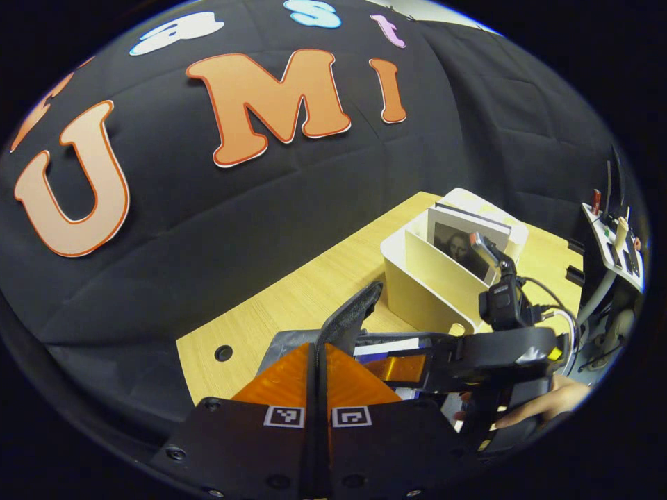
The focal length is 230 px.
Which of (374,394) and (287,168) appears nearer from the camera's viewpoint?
(374,394)

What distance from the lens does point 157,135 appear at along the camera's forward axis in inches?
9.83

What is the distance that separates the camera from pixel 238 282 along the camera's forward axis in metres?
0.571

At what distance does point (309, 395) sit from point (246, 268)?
0.538 metres

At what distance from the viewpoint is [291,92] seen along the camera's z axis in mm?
379

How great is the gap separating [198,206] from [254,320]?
1.242 feet

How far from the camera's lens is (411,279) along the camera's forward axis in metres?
0.375

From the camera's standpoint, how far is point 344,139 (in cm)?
56.5

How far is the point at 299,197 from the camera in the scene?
0.568 meters

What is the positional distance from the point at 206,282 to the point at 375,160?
2.224 feet

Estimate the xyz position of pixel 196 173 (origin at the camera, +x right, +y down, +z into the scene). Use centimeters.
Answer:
(-26.1, -17.4, 34.9)

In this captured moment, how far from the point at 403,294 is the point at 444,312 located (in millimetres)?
106

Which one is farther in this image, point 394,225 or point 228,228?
point 394,225

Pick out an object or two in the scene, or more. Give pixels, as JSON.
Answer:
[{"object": "bookshelf", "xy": [432, 285]}]

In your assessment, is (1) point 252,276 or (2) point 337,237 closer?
(1) point 252,276

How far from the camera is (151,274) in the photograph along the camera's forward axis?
376 mm

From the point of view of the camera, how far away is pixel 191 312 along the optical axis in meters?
0.505

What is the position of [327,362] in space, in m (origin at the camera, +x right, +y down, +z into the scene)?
(-0.002, 0.071, 0.108)
